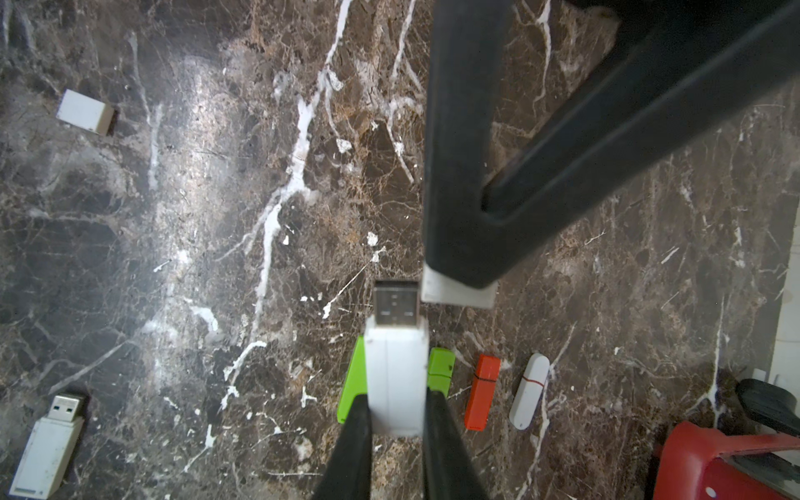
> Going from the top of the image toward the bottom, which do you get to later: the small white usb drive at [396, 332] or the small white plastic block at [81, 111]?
the small white usb drive
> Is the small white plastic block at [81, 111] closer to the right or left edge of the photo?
left
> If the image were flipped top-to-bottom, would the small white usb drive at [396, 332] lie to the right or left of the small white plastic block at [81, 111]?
right
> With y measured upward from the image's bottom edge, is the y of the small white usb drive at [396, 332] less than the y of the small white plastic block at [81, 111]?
yes
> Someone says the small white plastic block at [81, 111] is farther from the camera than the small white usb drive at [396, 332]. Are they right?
yes
